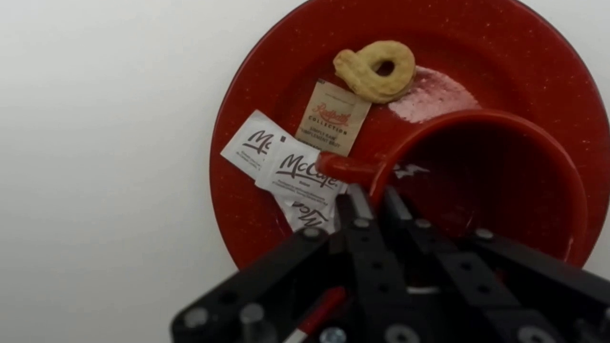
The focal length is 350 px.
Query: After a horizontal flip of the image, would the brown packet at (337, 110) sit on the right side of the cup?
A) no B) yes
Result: B)
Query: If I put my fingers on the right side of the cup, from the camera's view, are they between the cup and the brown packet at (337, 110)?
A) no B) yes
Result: A)
